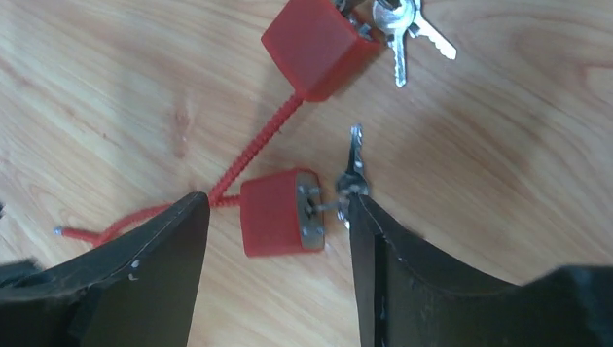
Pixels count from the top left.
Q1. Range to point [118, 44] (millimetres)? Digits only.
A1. 223

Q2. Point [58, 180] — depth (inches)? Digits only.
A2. 11.4

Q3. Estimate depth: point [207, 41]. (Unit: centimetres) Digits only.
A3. 19.0

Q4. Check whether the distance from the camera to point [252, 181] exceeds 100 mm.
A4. yes

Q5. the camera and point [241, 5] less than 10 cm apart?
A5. no

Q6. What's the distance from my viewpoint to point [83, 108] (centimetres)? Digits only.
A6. 25.5

